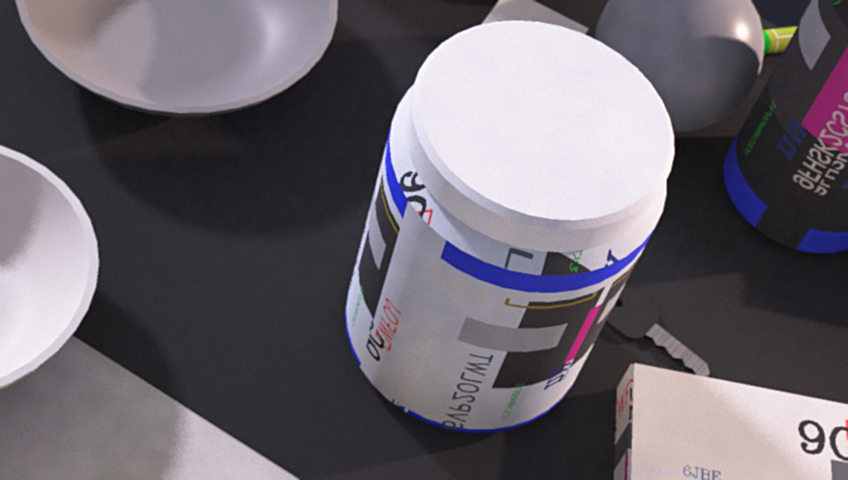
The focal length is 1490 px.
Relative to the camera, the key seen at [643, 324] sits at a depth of 54.9 centimetres.
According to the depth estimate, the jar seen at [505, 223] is 41.7 centimetres from the camera.
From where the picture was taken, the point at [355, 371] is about 51.8 centimetres away.
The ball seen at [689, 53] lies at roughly 56.0 centimetres from the camera.
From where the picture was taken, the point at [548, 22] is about 58.4 centimetres away.
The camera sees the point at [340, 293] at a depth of 53.6 centimetres.
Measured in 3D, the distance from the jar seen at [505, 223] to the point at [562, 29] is 7.6 centimetres.
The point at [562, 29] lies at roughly 46.0 centimetres from the camera.
